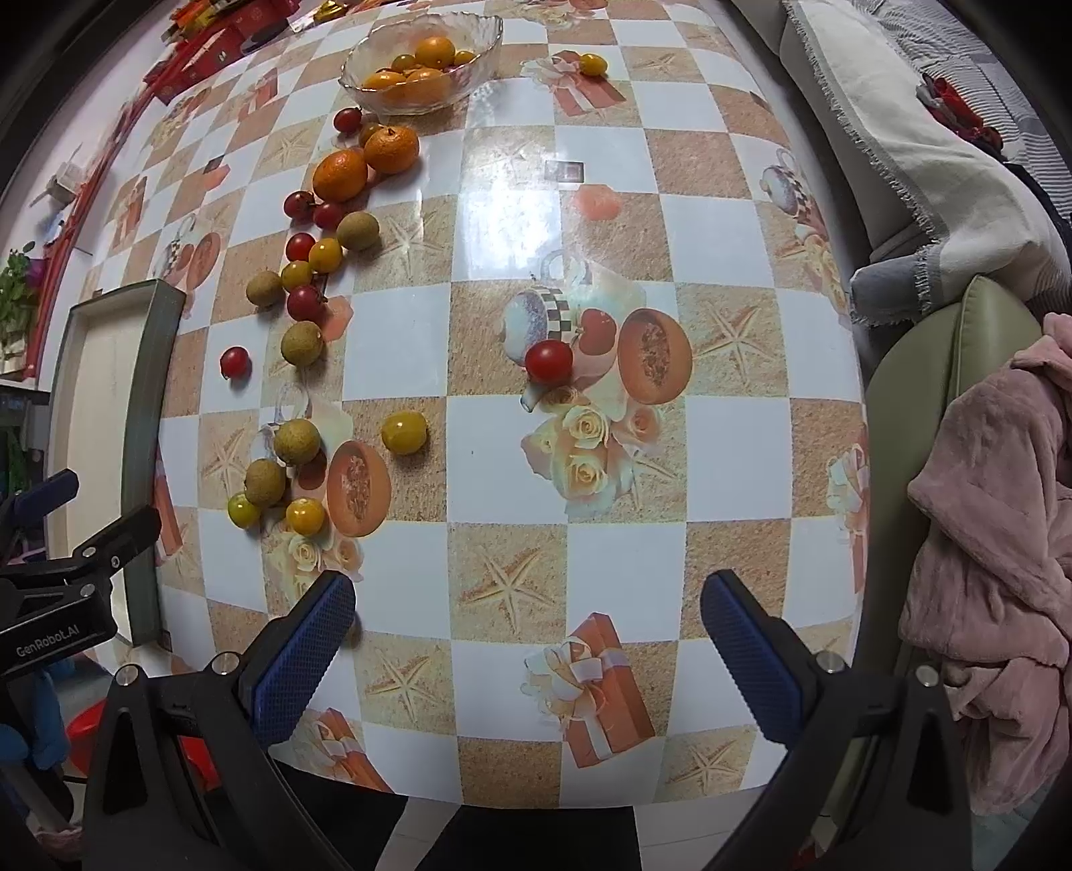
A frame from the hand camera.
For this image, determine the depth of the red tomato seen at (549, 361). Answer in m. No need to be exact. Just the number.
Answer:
0.20
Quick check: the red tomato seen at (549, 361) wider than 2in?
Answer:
no
